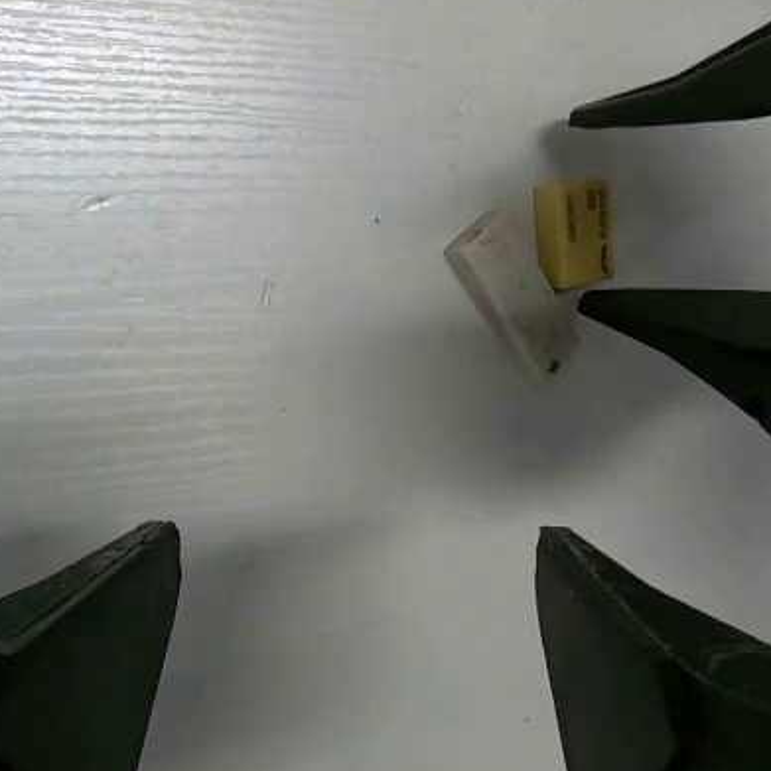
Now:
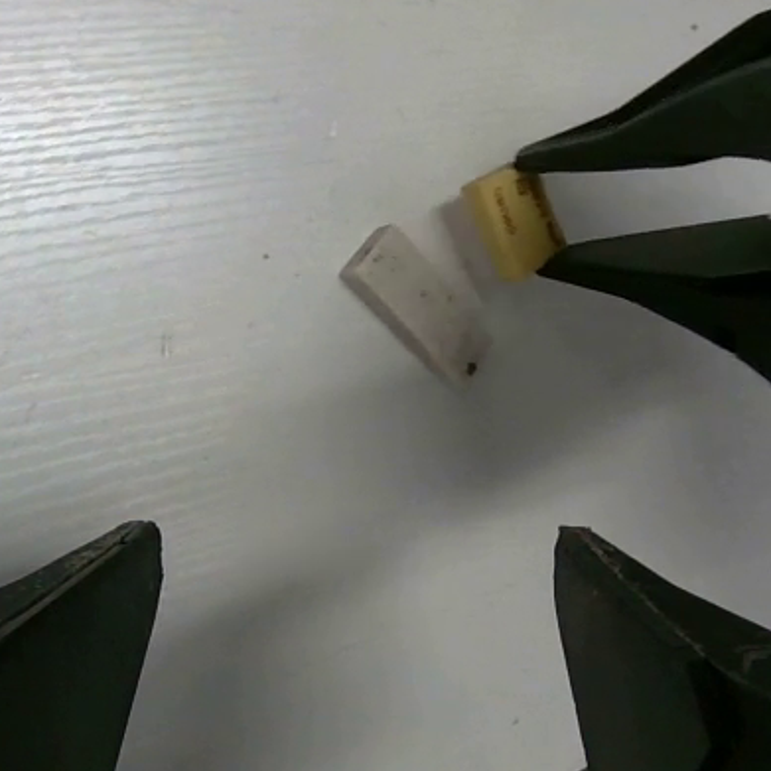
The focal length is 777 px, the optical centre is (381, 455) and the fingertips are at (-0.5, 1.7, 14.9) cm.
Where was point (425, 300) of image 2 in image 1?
[522, 291]
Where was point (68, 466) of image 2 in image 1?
[153, 395]
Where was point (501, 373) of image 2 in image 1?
[581, 376]
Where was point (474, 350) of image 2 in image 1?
[560, 348]
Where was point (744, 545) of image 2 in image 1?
out of view
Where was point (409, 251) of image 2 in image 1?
[517, 239]
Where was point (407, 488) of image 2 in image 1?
[468, 472]
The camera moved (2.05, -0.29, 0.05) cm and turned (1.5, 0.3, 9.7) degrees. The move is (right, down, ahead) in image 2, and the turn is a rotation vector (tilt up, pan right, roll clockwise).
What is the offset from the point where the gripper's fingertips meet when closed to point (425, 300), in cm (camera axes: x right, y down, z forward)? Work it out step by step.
Same point in image 1: (522, 291)
Lens distortion: small
Without the rotation = (522, 291) rotated by (-1.5, -0.3, -9.7) degrees = (489, 291)
Parallax in x = 489 - 425 = 64 px
Pixels from centre = 489 - 381 = 108 px
Depth = (focal length · move right - pixels from centre · move ahead) / parallax = (777 · 2.05 - 108 · 0.05) / 64 = (1592.85 - 5.4) / 64 = 1587.45 / 64 = 24.8 cm
Right of the camera = (x - centre x) · depth / focal length = (425 - 381) · 24.8 / 777 = 1.4 cm
Down from the camera = (y - centre y) · depth / focal length = (300 - 455) · 24.8 / 777 = -4.9 cm
From the fingertips = (right, down, depth) - fingertips = (1.4, -4.9, 24.8) - (-0.5, 1.7, 14.9) = (1.9, -6.6, 9.9) cm
If I closed now, would that point be between the fingertips? no
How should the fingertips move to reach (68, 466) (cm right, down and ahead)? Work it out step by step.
Same point in image 1: (153, 395)
Lens distortion: small
Without the rotation = (153, 395) rotated by (-1.5, -0.3, -9.7) degrees = (144, 455)
Parallax in x = 144 - 68 = 76 px
Pixels from centre = 144 - 381 = -237 px
Depth = (focal length · move right - pixels from centre · move ahead) / parallax = (777 · 2.05 - (-237) · 0.05) / 76 = (1592.85 - (-11.85)) / 76 = 1604.7 / 76 = 21.1 cm
Right of the camera = (x - centre x) · depth / focal length = (68 - 381) · 21.1 / 777 = -8.5 cm
Down from the camera = (y - centre y) · depth / focal length = (466 - 455) · 21.1 / 777 = 0.3 cm
From the fingertips = (right, down, depth) - fingertips = (-8.5, 0.3, 21.1) - (-0.5, 1.7, 14.9) = (-8.0, -1.4, 6.2) cm
If I closed now, would that point be between the fingertips? no
